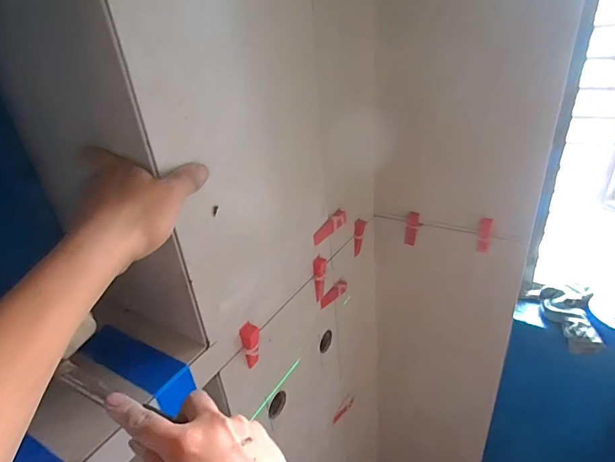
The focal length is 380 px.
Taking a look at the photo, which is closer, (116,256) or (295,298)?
(116,256)

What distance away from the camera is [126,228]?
0.276 meters

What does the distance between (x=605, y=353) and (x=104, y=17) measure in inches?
39.20

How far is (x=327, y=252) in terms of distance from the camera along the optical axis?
631 mm

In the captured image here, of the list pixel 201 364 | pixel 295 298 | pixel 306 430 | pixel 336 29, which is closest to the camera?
pixel 201 364

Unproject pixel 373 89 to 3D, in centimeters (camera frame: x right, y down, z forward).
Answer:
(10.5, -22.4, 60.6)

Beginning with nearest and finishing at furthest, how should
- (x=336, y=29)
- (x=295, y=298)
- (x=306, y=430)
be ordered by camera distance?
(x=336, y=29), (x=295, y=298), (x=306, y=430)

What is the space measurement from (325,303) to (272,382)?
0.157m

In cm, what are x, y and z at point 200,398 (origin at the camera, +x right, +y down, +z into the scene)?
(-8.9, 14.0, 31.5)

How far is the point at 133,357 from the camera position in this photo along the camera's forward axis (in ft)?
1.378

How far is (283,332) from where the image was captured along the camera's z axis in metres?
0.555

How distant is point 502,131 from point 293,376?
1.776ft

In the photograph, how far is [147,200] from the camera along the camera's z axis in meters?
0.297

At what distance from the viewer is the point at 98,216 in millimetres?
272

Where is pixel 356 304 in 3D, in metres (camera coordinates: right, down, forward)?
(0.101, 0.151, 0.766)

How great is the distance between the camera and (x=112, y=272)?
0.269m

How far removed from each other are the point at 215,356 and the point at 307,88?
362mm

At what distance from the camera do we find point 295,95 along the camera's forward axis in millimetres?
508

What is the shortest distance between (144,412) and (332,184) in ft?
1.355

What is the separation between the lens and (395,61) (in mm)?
623

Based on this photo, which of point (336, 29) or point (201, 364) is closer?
point (201, 364)

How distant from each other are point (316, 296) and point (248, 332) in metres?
0.177

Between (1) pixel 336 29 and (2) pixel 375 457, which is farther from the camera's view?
(2) pixel 375 457
